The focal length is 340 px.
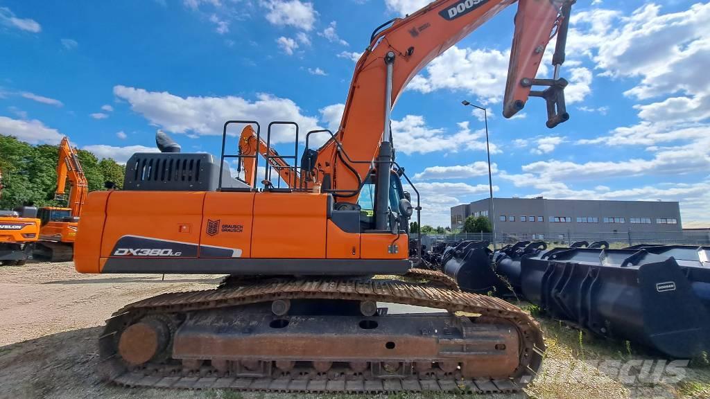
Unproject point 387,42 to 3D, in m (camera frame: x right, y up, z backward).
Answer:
(0.48, 2.34, -5.05)

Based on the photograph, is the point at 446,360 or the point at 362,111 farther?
the point at 362,111

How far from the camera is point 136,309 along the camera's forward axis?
387 cm

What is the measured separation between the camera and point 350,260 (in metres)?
3.77

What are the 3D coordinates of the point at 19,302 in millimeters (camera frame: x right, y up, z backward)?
(-7948, -2436, -8016)

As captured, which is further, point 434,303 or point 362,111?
point 362,111

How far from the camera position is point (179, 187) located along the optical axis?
4.08 metres

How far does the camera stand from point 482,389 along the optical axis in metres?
3.46

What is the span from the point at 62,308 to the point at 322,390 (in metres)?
7.16

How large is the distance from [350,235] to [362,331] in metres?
1.04

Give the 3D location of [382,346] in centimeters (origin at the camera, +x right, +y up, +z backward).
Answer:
(29, -155, -357)

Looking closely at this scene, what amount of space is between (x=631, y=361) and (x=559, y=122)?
3286mm

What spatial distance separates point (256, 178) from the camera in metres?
4.28

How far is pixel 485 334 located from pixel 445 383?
66 centimetres

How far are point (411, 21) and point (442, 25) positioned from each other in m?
0.47

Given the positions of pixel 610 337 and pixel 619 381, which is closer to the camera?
pixel 619 381

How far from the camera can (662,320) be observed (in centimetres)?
403

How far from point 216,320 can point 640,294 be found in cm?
507

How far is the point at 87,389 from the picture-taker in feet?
12.1

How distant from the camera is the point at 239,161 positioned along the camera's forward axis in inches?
178

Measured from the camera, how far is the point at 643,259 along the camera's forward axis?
16.2 ft
